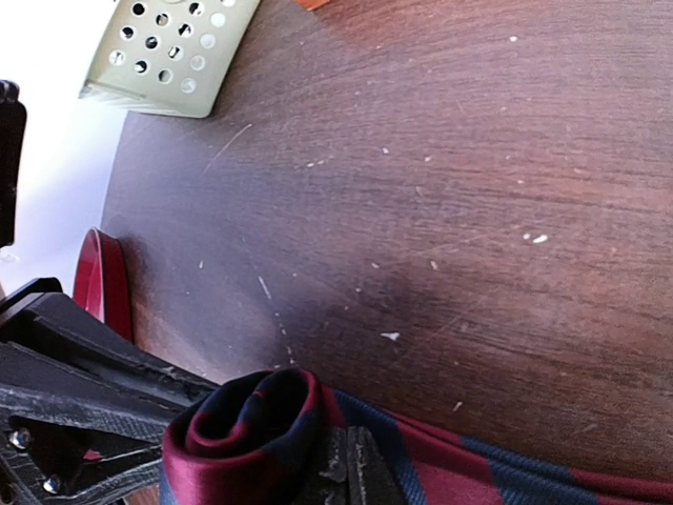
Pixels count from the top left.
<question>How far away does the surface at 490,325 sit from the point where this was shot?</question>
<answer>80 mm.</answer>
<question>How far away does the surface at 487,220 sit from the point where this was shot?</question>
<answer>84 mm.</answer>
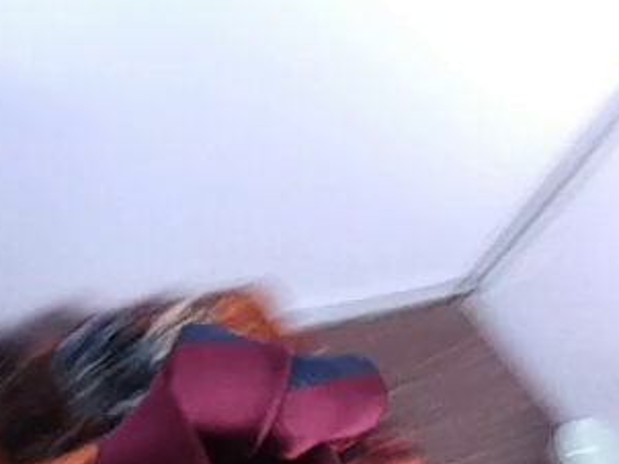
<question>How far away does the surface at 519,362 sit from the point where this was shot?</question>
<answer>923 mm.</answer>
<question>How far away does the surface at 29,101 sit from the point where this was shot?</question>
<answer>394 mm.</answer>
